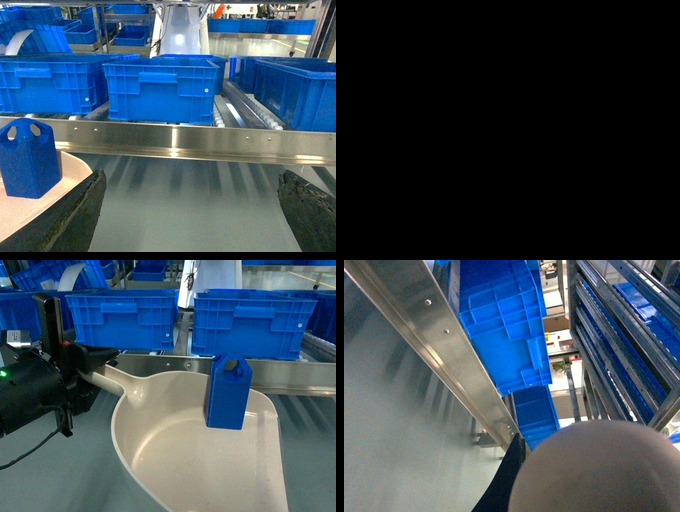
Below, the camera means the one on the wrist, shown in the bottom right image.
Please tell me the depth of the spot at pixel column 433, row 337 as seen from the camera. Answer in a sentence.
From the viewpoint of this photo, the spot at pixel column 433, row 337 is 14.4 in away.
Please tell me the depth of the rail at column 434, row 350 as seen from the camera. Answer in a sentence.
From the viewpoint of this photo, the rail at column 434, row 350 is 15.1 in away.
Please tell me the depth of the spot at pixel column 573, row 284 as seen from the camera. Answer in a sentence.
From the viewpoint of this photo, the spot at pixel column 573, row 284 is 48.9 in away.
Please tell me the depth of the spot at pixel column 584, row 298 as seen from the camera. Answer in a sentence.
From the viewpoint of this photo, the spot at pixel column 584, row 298 is 46.0 in away.
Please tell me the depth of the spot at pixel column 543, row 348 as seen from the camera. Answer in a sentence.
From the viewpoint of this photo, the spot at pixel column 543, row 348 is 19.6 in away.
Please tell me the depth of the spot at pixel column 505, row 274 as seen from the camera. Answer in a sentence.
From the viewpoint of this photo, the spot at pixel column 505, row 274 is 17.3 in away.
